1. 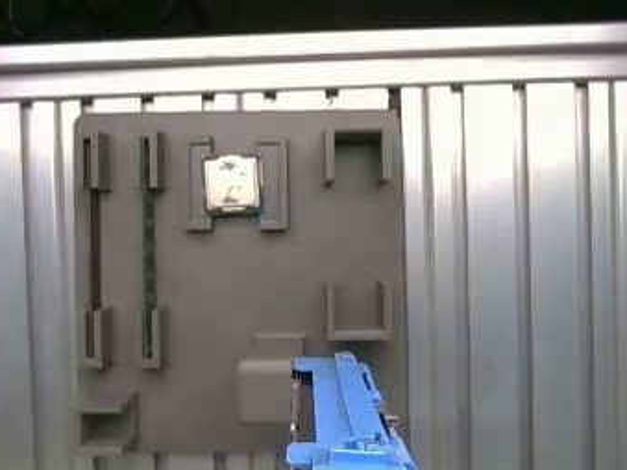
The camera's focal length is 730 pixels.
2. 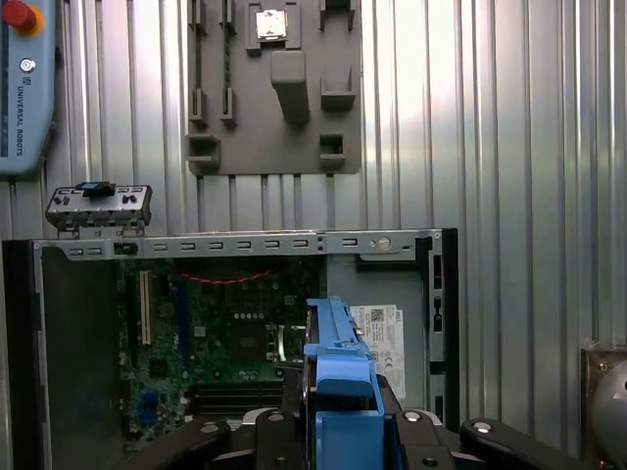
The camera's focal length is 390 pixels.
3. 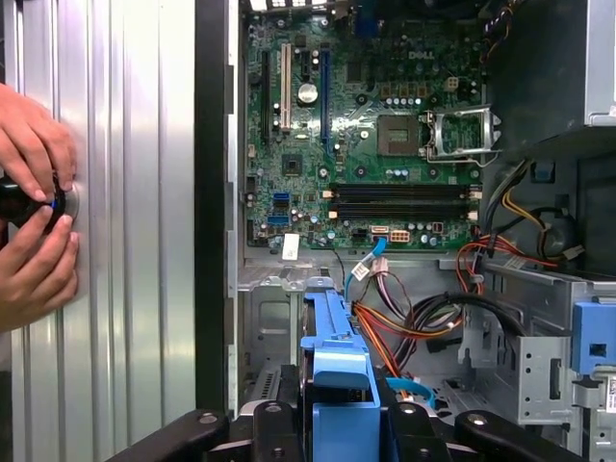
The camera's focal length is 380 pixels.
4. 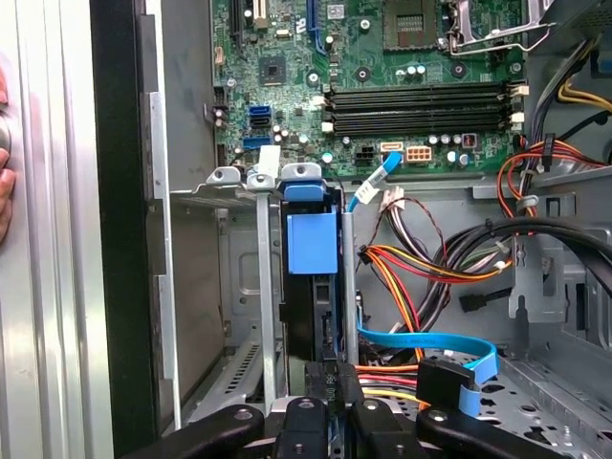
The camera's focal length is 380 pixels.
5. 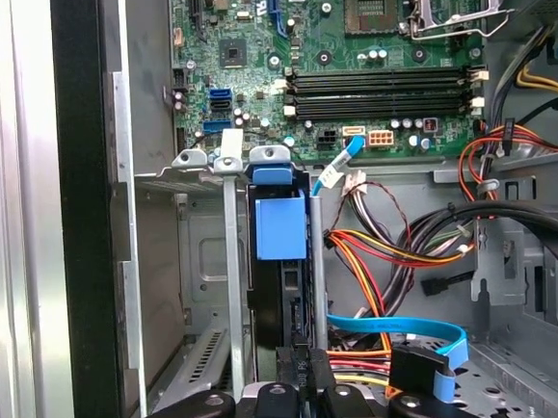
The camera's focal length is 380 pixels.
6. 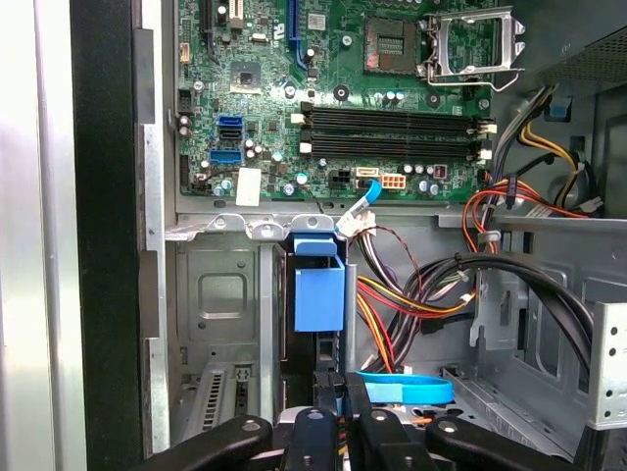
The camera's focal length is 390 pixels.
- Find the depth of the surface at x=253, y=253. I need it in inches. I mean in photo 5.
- 6.5 in
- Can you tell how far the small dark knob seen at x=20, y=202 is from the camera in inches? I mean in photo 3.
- 14.8 in
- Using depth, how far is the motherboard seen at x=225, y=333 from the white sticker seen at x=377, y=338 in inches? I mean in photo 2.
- 8.5 in
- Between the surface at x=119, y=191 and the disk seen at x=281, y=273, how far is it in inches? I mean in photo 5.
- 3.0 in
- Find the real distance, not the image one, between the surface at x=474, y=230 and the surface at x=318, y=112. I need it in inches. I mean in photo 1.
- 4.9 in
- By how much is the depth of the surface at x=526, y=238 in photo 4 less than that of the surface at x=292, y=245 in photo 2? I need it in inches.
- 1.7 in
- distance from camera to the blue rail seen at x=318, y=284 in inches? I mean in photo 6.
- 6.2 in
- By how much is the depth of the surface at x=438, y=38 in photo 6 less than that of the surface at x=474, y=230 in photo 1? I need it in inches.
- 6.8 in
